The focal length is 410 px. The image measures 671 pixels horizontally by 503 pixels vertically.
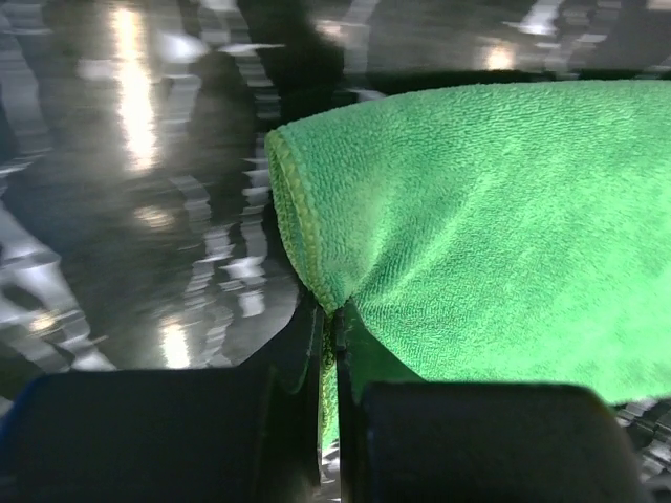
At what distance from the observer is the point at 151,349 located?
157 mm

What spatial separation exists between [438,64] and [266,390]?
0.358 feet

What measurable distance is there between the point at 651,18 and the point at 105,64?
0.152 metres

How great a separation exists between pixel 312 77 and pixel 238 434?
103 mm

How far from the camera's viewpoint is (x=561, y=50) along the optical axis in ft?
0.389

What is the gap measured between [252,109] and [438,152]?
2.15 inches

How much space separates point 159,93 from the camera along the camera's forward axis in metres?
0.109

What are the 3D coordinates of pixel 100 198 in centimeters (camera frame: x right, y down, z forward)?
(-7.1, -1.7, 12.2)

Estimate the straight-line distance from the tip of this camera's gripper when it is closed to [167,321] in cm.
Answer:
6.1

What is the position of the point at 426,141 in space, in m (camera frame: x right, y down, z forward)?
(0.025, -0.032, 0.116)

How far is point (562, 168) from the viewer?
13.0 cm

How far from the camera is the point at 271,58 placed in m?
0.108

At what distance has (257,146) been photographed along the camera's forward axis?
121mm

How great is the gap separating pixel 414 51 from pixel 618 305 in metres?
0.140

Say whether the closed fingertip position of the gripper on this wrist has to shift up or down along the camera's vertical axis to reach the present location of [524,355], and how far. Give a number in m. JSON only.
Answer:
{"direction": "down", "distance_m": 0.024}

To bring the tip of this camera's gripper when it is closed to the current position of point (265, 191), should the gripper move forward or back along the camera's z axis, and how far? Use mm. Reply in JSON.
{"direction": "back", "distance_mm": 20}

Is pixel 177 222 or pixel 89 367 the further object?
pixel 89 367

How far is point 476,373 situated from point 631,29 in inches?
5.17

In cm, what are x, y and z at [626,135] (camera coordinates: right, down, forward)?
(9.2, -3.8, 12.9)

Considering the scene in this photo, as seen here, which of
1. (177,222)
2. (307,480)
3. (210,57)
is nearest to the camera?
(307,480)

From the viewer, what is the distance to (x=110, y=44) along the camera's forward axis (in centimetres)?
10.1

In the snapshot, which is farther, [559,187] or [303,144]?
[559,187]

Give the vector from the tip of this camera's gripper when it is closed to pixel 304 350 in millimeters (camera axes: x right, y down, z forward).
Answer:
(-5, 2, -57)

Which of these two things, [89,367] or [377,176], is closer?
[377,176]

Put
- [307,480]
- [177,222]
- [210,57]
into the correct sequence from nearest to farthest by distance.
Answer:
1. [307,480]
2. [210,57]
3. [177,222]

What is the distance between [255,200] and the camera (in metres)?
0.130

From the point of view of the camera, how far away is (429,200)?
12.6 cm
